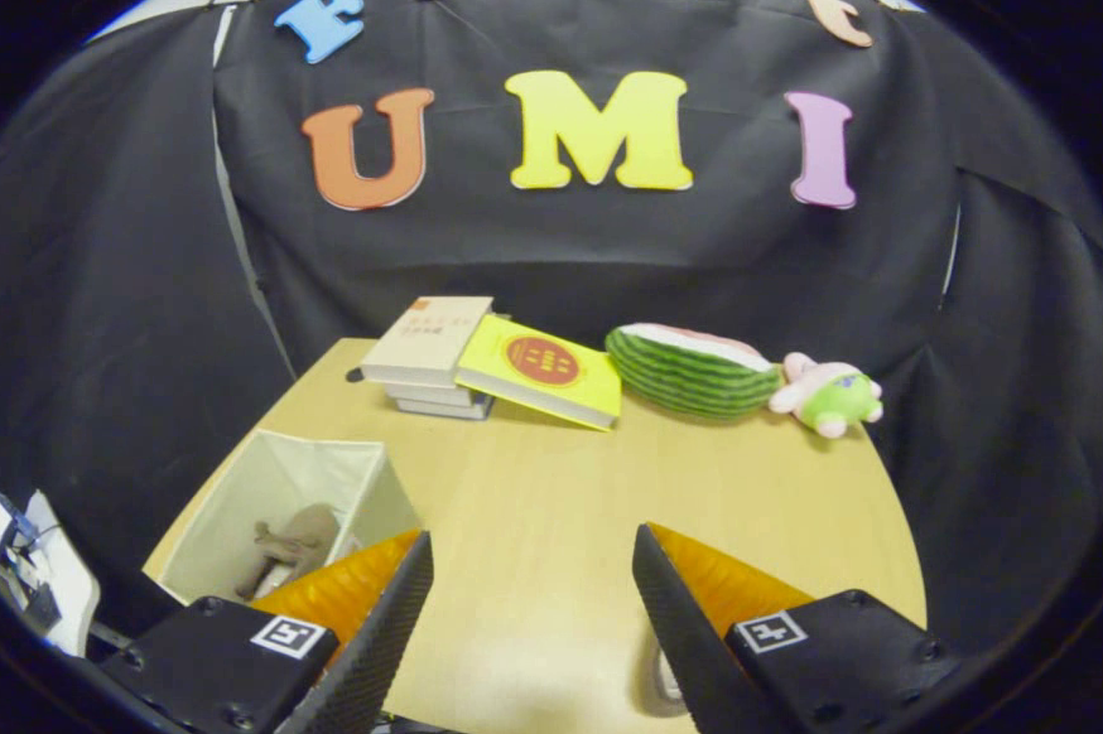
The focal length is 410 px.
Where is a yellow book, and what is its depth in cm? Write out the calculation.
Pixel: (542, 372)
Edges: (466, 346), (620, 397)
Apparent size = √((620 − 466)² + (397 − 346)²) = 162 px
Actual size ≈ 27.4 cm
Depth = focal length × actual size ÷ apparent size = 410 × 27.4 ÷ 162 = 69.3 cm
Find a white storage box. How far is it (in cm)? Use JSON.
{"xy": [283, 515], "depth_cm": 45.7}
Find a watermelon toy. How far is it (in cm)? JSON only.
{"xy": [693, 368], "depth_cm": 60.3}
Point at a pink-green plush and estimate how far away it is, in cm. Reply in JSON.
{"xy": [829, 395], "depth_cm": 55.0}
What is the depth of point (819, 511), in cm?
46.2
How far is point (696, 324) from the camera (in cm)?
89.3
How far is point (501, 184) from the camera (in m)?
0.764
